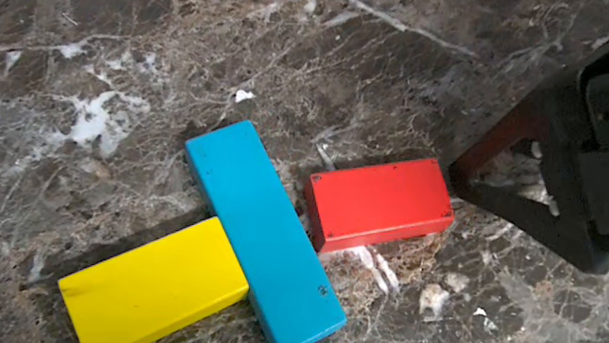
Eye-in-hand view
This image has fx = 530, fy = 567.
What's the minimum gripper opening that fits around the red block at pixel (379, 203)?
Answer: 3.1 centimeters wide.
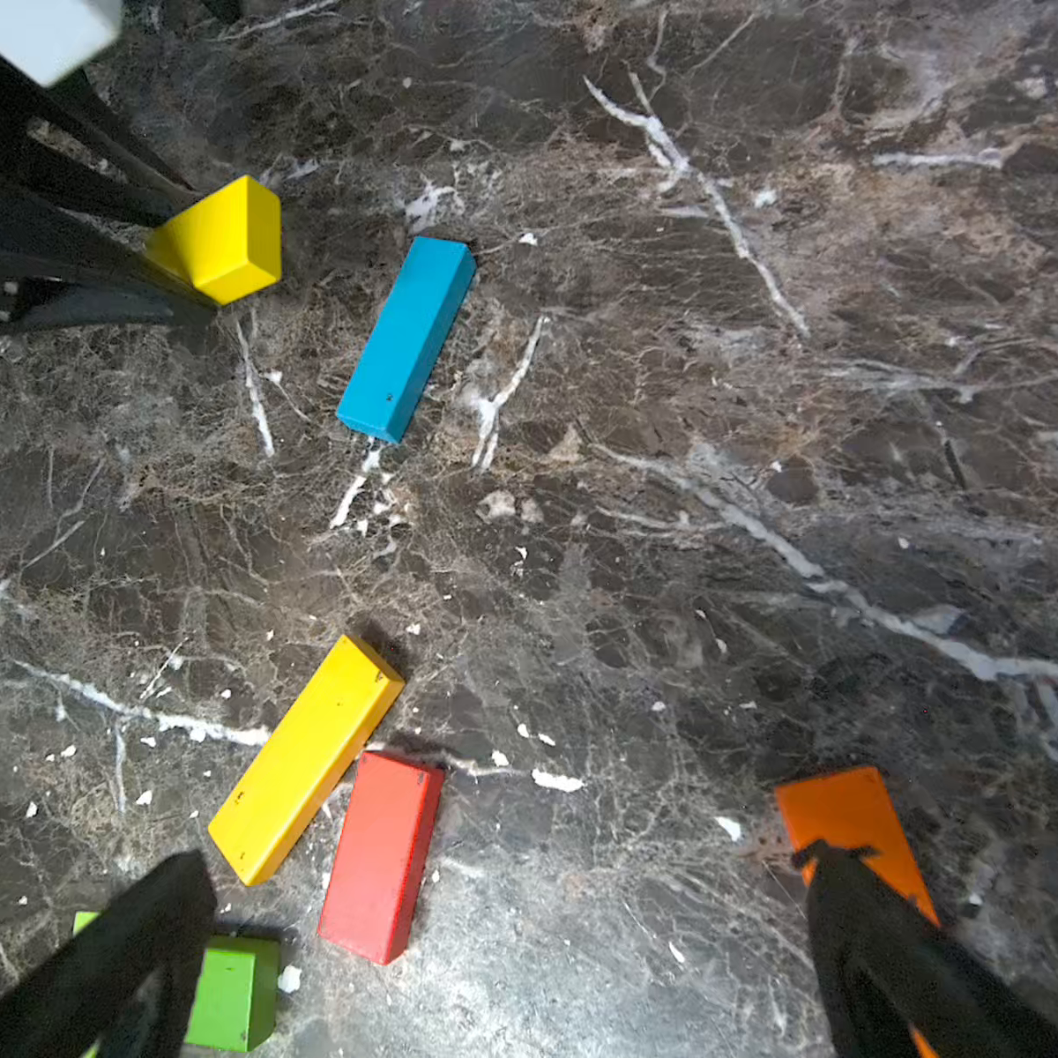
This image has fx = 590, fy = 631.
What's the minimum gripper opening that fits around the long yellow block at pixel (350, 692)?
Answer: 3.2 centimeters wide.
